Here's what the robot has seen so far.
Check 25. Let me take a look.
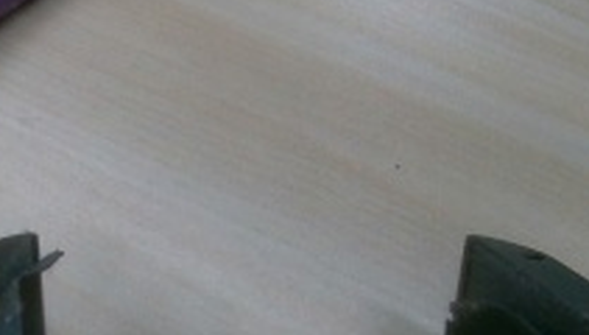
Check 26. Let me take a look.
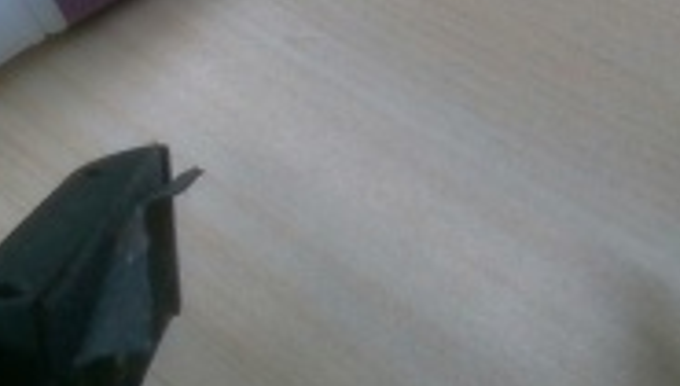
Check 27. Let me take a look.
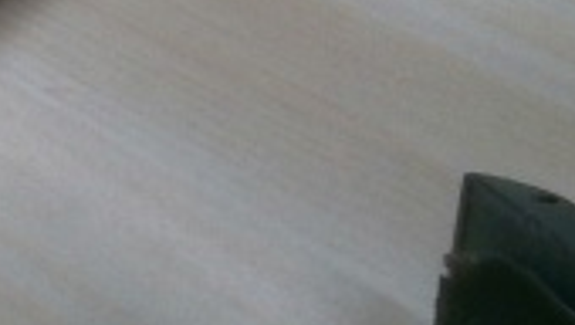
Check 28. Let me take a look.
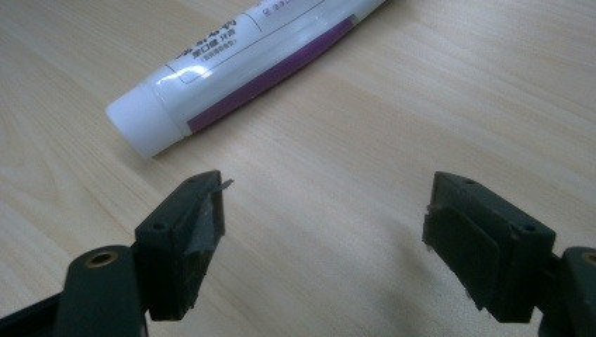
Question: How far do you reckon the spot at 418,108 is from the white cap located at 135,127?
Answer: The distance is about 5.0 inches.

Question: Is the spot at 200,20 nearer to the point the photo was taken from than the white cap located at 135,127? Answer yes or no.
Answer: no

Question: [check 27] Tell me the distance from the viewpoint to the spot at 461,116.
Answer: 5.8 inches from the camera.

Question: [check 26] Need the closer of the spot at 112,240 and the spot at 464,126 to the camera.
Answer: It's the spot at 112,240.

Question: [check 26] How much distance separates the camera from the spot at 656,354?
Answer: Estimated at 4.6 inches.

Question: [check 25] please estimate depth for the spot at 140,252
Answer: Depth: 4.8 inches.

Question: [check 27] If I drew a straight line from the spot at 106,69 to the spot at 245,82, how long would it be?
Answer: Around 1.1 inches.

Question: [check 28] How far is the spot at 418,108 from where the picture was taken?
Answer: Approximately 5.8 inches.

